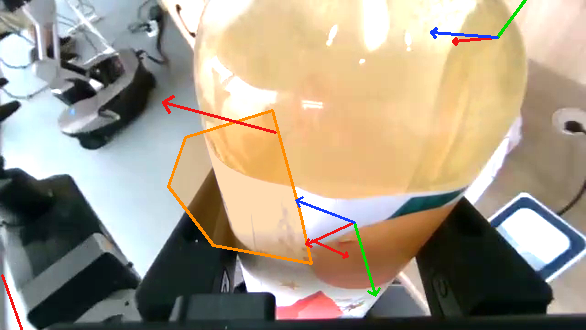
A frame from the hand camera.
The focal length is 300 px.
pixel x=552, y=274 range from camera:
0.375 m
